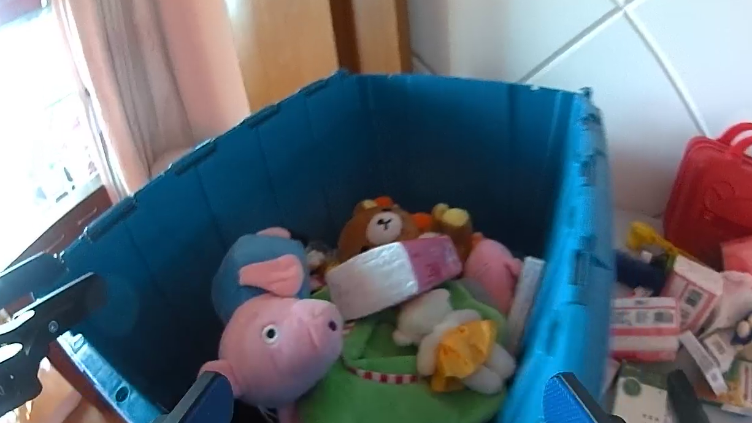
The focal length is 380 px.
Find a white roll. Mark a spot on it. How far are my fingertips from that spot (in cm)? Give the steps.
Where the fingertips would meet: pixel (393, 367), depth ≈ 12.9 cm
White roll: pixel (378, 278), depth ≈ 31.9 cm
Forward = object depth − fingertip depth = 31.9 − 12.9 = 19.0 cm
Right of the fingertips ≈ -1.1 cm
Down from the fingertips ≈ -2.4 cm
Straight-line distance = √(forward² + right² + down²) = √(19.0² + (-1.1)² + (-2.4)²) = 19.2 cm
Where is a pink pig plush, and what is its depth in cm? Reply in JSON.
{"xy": [280, 330], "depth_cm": 26.3}
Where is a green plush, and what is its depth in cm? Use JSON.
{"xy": [397, 392], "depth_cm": 28.3}
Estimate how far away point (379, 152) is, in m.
0.583
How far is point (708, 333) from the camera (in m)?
0.405
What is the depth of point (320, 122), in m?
0.492
